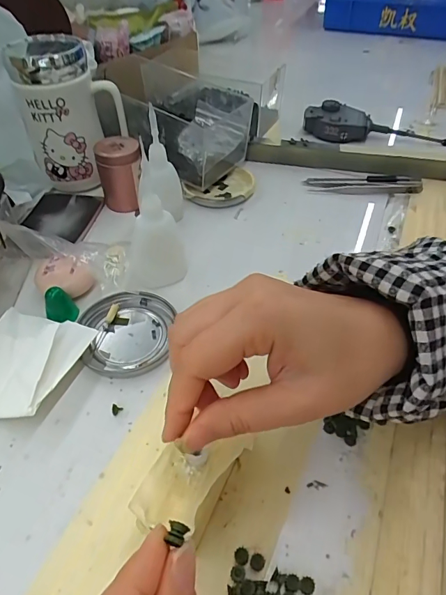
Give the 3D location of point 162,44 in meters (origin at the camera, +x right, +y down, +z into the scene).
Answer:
(-0.087, -0.362, 0.593)

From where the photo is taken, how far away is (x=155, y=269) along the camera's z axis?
1.138 ft

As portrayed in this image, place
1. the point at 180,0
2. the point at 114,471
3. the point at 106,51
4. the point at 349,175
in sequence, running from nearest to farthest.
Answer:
the point at 114,471 < the point at 349,175 < the point at 106,51 < the point at 180,0

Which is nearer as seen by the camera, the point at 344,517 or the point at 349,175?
the point at 344,517

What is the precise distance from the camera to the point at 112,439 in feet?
0.88

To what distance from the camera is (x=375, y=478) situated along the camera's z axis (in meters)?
0.25

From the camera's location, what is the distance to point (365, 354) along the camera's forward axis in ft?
0.62

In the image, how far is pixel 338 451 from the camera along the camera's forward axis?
0.858ft

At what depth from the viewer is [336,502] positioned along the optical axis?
242 millimetres

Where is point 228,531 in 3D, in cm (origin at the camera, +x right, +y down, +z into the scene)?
(0.3, 13.0, 23.0)

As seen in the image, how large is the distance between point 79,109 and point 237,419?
1.179ft

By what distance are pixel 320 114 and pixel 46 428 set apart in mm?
494

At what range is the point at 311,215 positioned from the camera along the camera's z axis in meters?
0.44

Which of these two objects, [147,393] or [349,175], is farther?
[349,175]

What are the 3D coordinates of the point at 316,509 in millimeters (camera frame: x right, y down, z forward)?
(54, 123, 239)

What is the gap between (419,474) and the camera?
0.827 feet

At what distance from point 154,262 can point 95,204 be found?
14.6 centimetres

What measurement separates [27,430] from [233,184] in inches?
13.03

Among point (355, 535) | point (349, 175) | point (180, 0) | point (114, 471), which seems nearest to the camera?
point (355, 535)

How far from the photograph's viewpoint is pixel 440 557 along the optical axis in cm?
22.2

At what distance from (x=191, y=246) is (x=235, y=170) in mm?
122

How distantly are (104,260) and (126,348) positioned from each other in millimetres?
83

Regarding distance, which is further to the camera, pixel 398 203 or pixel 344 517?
pixel 398 203
